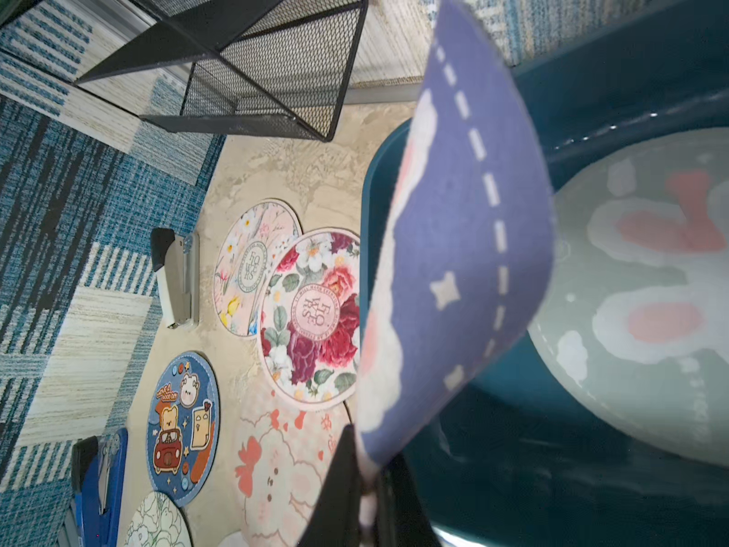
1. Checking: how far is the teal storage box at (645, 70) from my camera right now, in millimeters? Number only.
180
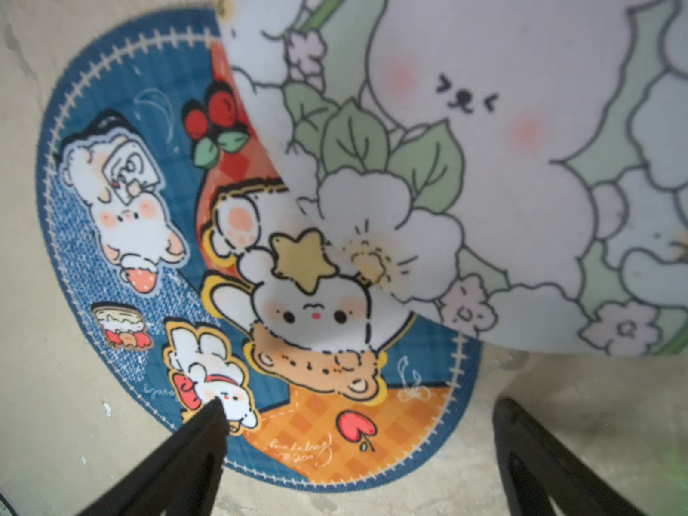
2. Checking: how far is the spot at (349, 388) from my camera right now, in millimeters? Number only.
109
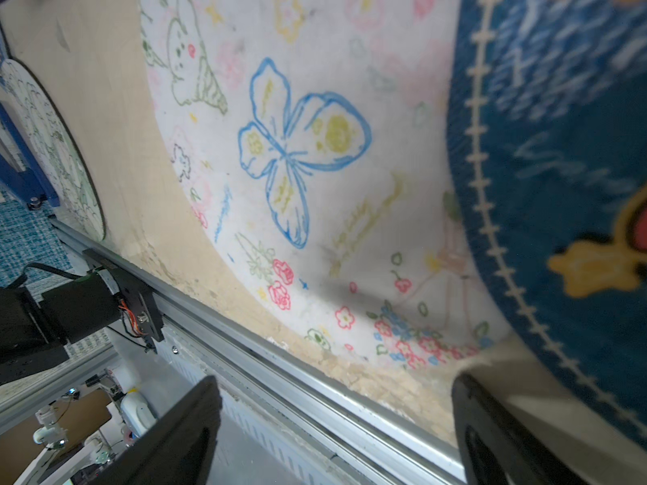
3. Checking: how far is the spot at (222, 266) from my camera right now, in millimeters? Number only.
172
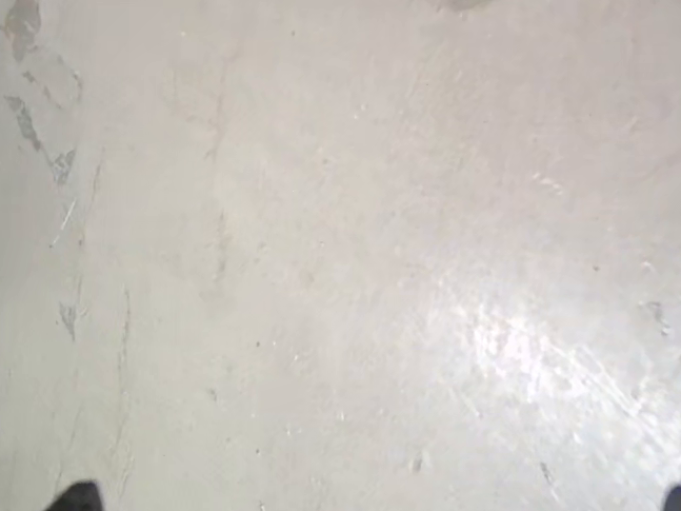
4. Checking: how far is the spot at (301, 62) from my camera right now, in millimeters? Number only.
222
